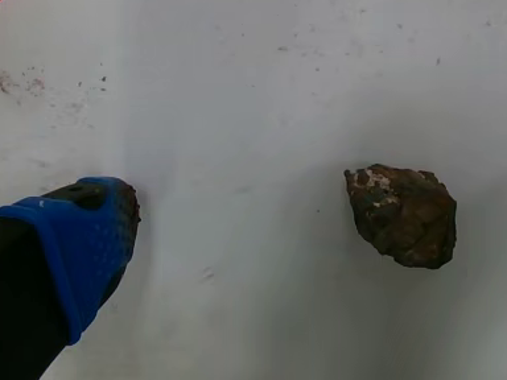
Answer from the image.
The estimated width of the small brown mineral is 1.9 cm.
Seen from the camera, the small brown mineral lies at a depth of 9.8 cm.
